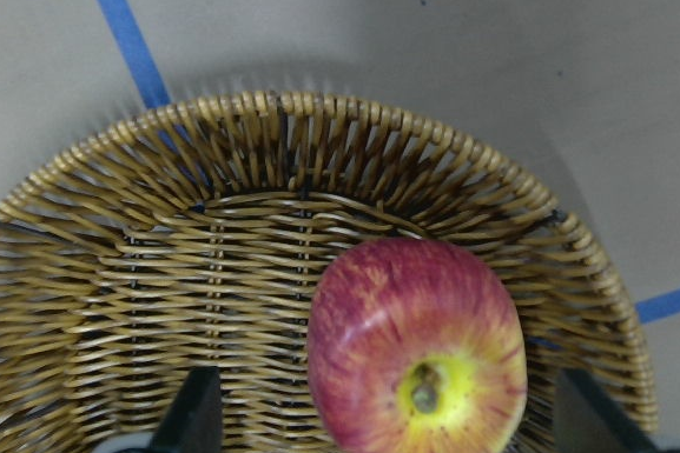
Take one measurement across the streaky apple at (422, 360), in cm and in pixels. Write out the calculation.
Real size ≈ 5.9 cm
Endpoints: (308, 360), (525, 360)
Size in the image = 525 − 308 = 217 px
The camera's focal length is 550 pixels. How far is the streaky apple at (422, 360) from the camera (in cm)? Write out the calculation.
Depth = focal length × real size ÷ size in the image = 550 × 5.9 ÷ 217 = 15.0 cm
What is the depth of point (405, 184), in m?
0.18
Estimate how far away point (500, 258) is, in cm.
19.1
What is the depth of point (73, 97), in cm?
19.2
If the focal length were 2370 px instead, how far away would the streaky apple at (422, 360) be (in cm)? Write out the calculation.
Depth = focal length × real size ÷ size in the image = 2370 × 5.9 ÷ 217 = 64.4 cm
